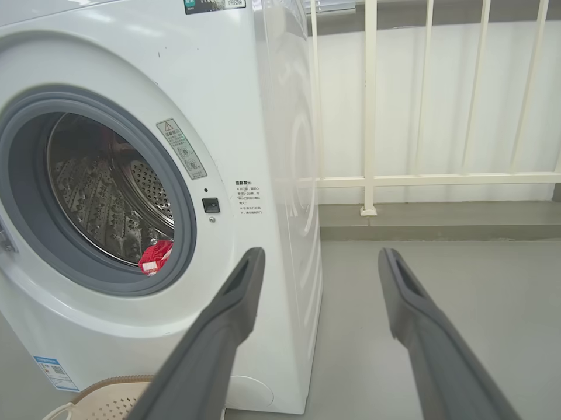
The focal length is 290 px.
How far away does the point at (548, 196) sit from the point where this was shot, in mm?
I'd say 1056 millimetres.
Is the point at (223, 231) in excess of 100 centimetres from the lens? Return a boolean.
False
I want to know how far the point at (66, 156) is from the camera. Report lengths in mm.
Estimated at 589 millimetres.
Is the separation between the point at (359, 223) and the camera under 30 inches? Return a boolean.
False
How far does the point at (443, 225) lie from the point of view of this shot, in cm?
I'd estimate 100.3 centimetres.
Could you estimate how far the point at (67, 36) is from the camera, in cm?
Close to 34.0 centimetres.
